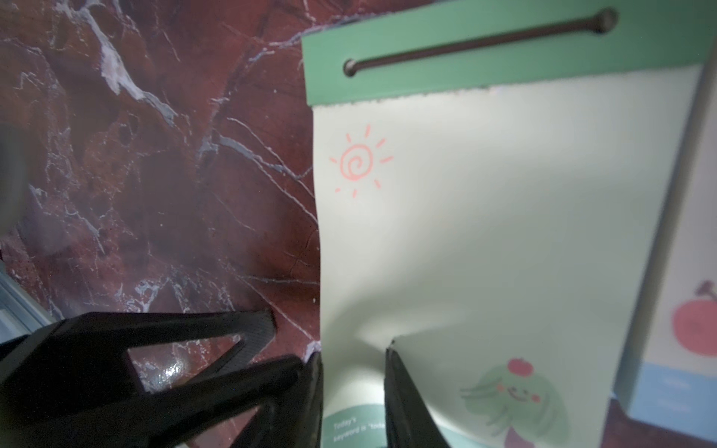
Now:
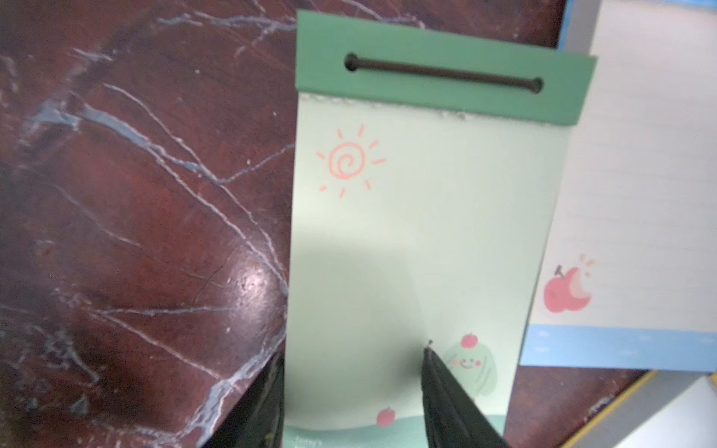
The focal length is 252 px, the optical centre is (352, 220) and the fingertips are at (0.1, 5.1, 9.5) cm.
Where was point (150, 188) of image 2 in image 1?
[257, 188]
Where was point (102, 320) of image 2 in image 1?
[241, 282]
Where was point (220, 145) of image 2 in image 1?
[295, 147]
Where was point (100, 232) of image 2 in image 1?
[235, 221]
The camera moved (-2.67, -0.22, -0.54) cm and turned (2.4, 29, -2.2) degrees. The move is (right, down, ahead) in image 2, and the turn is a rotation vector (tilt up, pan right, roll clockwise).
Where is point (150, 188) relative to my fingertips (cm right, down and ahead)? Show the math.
In image 1: (257, 188)
Lens distortion: small
Corrected for the turn = (257, 188) rotated by (-2.4, -29, 2.2) degrees = (59, 179)
Parallax in x = 59 - 150 = -91 px
Pixels from centre = 59 - 352 = -293 px
Depth = (focal length * move right - pixels from centre * move ahead) / parallax = (252 * (-2.67) - (-293) * (-0.54)) / (-91) = (-672.84 - 158.22) / (-91) = -831.06 / (-91) = 9.1 cm
Right of the camera = (x - centre x) * depth / focal length = (150 - 352) * 9.1 / 252 = -7.3 cm
Down from the camera = (y - centre y) * depth / focal length = (188 - 220) * 9.1 / 252 = -1.2 cm
Offset = (right, down, depth) - fingertips = (-7.3, -1.2, 9.1) - (0.1, 5.1, 9.5) = (-7.4, -6.3, -0.4) cm
Would the fingertips close on that exact spot? no
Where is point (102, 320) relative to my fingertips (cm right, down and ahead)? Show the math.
In image 1: (241, 282)
Lens distortion: small
Corrected for the turn = (241, 282) rotated by (-2.4, -29, 2.2) degrees = (11, 319)
Parallax in x = 11 - 102 = -91 px
Pixels from centre = 11 - 352 = -341 px
Depth = (focal length * move right - pixels from centre * move ahead) / parallax = (252 * (-2.67) - (-341) * (-0.54)) / (-91) = (-672.84 - 184.14) / (-91) = -856.98 / (-91) = 9.4 cm
Right of the camera ~ -9.4 cm
Down from the camera ~ 3.5 cm
Offset = (right, down, depth) - fingertips = (-9.4, 3.5, 9.4) - (0.1, 5.1, 9.5) = (-9.5, -1.6, -0.1) cm
Would the fingertips close on that exact spot? no
